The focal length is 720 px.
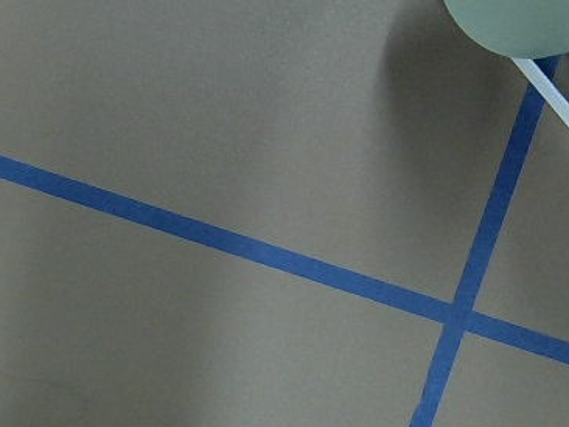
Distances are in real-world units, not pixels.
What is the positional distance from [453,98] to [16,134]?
20.2cm

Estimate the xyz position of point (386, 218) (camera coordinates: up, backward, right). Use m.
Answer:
(-0.002, -0.333, 0.047)

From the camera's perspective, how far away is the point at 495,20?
25.3 centimetres

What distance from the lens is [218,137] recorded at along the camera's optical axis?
332 millimetres

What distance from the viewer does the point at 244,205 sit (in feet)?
1.09

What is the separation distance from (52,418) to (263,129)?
0.17 m

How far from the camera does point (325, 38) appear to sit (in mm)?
332

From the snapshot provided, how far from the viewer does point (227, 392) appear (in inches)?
13.10

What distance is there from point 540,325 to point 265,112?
16.1 centimetres

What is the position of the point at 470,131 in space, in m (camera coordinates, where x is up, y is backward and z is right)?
(0.038, -0.334, 0.085)

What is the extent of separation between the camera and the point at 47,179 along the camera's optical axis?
1.086 ft

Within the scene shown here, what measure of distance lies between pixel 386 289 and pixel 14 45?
20.5 cm

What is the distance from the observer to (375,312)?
0.33 meters

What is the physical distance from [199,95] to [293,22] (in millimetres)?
54

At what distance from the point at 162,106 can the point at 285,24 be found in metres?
0.07

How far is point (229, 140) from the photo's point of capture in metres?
0.33

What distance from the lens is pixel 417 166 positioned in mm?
334

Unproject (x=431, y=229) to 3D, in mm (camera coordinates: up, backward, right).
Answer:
(-7, -334, 68)
